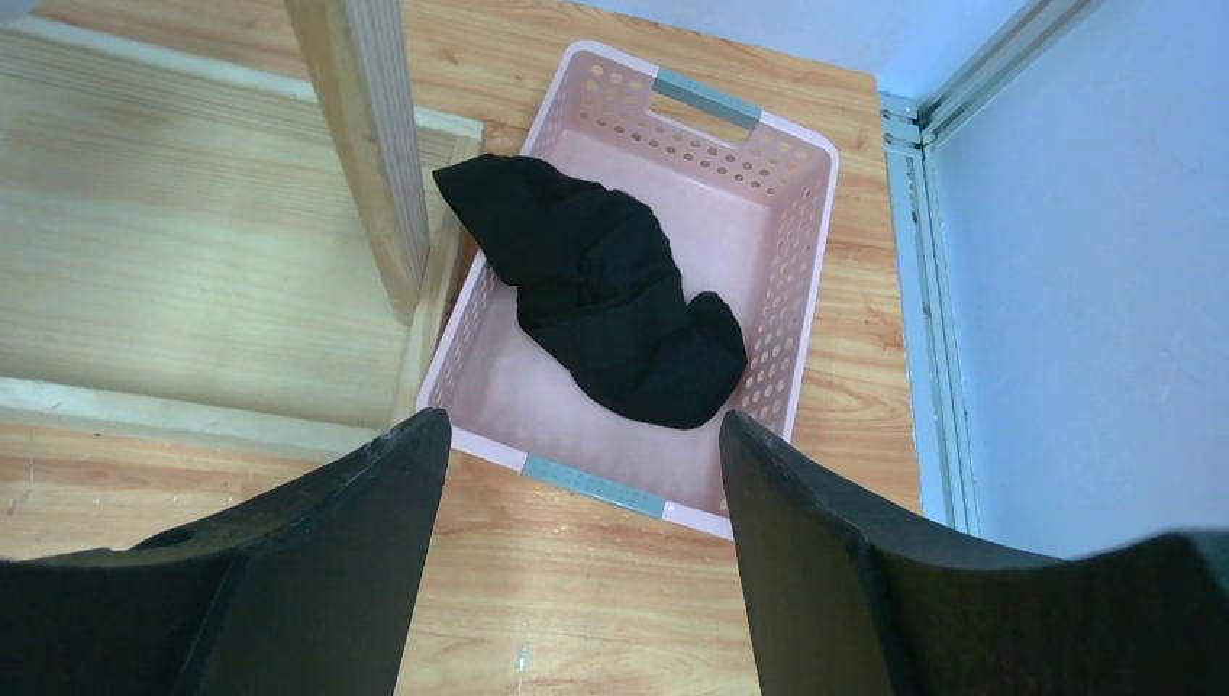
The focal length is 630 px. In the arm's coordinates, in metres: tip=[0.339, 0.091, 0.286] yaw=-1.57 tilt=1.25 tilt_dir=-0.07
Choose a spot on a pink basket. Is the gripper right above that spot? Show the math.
Pink basket: at (735, 196)
Spot straight below the gripper: (509, 527)
Gap right in the picture ≈ 0.170 m
Gap up in the picture ≈ 0.267 m
Picture right, in the arm's axes = (cos(yaw), sin(yaw)) = (cos(-1.57), sin(-1.57)) = (0.001, -1.000)
Picture up, in the arm's axes = (-sin(yaw), cos(yaw)) = (1.000, 0.001)
Move = gap right · picture right + gap up · picture up = 0.170 · (0.001, -1.000) + 0.267 · (1.000, 0.001) = (0.267, -0.170) m
New position = tip + move = (0.339, 0.091) + (0.267, -0.170) = (0.606, -0.079) m
Length of the move = √(0.267² + (-0.170)²) = 0.317 m
Lined up (within 0.02 m)? 0.317 ≥ 0.02, so no
